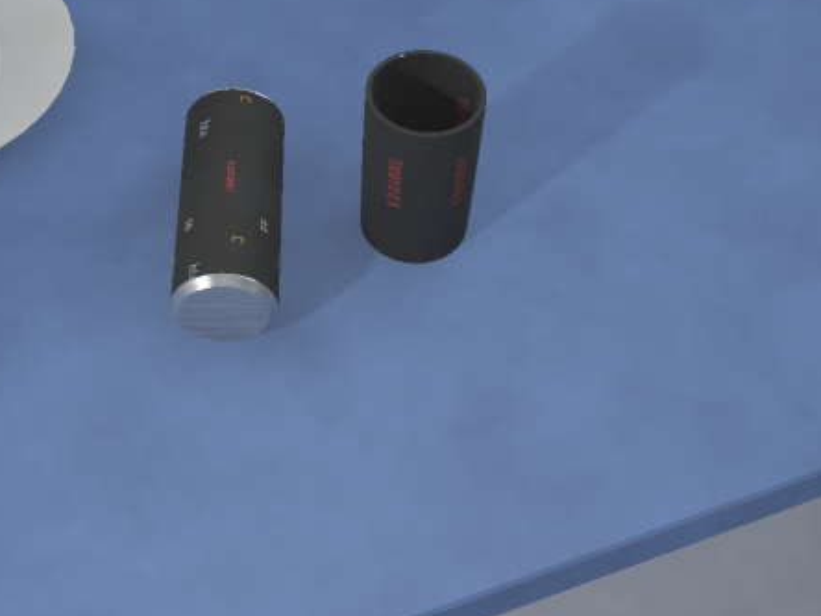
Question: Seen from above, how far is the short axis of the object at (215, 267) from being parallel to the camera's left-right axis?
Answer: 6 degrees.

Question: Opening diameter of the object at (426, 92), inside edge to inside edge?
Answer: 5.4 cm.

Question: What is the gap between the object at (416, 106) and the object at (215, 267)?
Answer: 4.1 cm.

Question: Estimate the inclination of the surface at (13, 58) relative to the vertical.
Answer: 68 degrees.

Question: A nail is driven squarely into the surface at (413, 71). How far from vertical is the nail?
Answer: 90 degrees.

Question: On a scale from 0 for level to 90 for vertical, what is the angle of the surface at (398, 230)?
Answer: 89 degrees.

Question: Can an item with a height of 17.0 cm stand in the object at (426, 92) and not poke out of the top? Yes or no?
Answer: No.

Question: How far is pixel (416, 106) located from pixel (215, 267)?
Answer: 14.4 cm.

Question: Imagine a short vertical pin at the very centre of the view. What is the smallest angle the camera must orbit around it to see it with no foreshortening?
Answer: 53 degrees.

